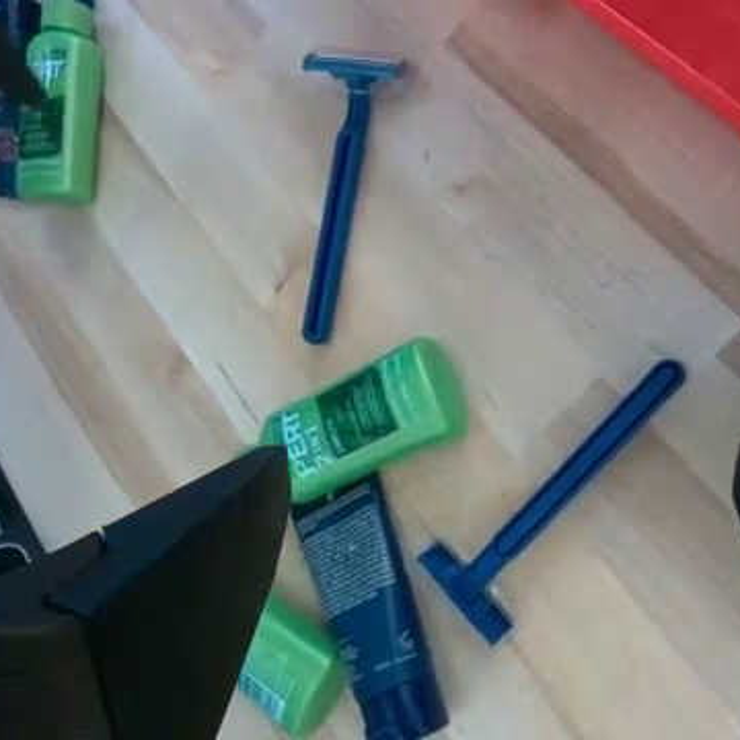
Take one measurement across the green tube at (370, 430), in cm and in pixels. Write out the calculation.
Real span ≈ 3.4 cm
Endpoints: (343, 379), (387, 463)
Apparent span = √((387 - 343)² + (463 - 379)²) = 95 px
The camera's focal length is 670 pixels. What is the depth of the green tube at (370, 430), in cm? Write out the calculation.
Distance = focal length × real span / apparent span = 670 × 3.4 / 95 = 24.0 cm
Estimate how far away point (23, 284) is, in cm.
36.3
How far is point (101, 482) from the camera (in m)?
0.33
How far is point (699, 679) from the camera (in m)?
0.21
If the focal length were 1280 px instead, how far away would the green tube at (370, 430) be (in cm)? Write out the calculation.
Distance = focal length × real span / apparent span = 1280 × 3.4 / 95 = 45.8 cm
